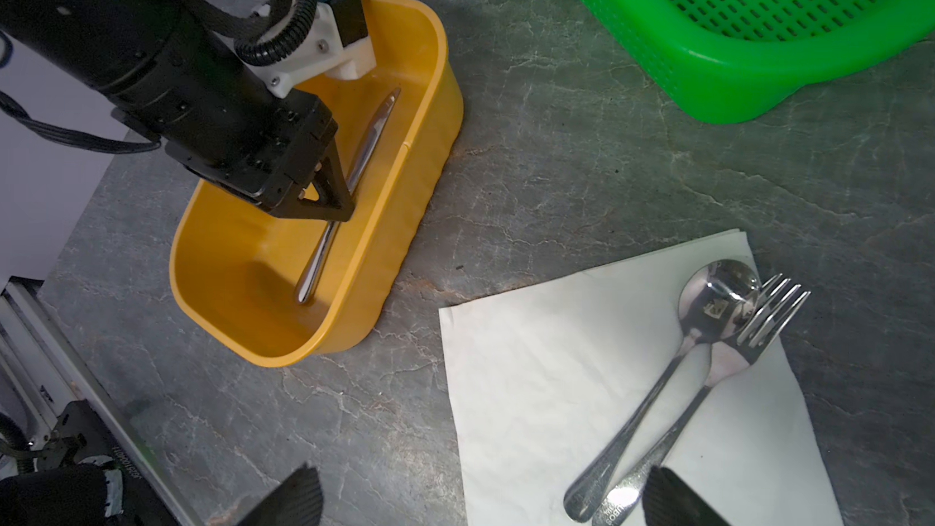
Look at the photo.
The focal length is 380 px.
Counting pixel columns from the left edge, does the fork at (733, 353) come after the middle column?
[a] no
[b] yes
b
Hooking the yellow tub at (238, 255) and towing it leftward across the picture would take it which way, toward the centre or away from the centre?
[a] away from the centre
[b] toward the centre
a
